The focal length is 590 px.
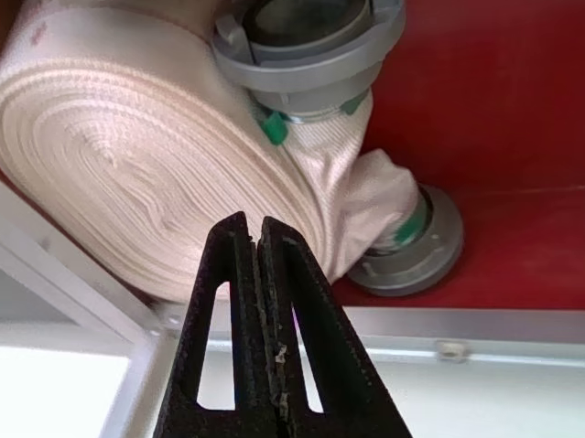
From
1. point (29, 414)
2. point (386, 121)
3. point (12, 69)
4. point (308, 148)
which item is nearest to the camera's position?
point (12, 69)

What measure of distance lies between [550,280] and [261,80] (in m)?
0.293

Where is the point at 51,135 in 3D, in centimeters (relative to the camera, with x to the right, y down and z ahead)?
(-15.1, -5.3, 35.9)

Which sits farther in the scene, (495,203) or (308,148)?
(495,203)

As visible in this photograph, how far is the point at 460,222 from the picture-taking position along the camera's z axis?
20.64 inches

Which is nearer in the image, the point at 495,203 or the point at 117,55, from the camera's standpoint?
the point at 117,55

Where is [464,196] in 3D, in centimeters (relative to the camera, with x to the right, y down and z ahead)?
(15.1, -2.0, 56.0)

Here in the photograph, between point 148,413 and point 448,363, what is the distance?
25.1 centimetres

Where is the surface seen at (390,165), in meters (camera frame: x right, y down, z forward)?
(0.077, -0.042, 0.498)

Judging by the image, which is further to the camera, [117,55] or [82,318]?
[82,318]

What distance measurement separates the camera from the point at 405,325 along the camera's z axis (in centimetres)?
44.3

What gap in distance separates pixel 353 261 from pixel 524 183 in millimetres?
163

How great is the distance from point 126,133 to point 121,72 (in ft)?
0.153

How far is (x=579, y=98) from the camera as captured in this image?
454mm

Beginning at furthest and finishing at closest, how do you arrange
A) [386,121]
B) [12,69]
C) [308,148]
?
[386,121]
[308,148]
[12,69]

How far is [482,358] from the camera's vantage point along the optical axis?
16.62 inches

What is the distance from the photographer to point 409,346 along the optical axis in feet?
1.439

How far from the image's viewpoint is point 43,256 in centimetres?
43.0

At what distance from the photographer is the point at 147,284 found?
20.37 inches

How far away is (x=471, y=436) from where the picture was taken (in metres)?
0.402

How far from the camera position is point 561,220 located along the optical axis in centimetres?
51.5

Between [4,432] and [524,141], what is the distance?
0.595 m

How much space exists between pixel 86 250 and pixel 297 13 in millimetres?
252
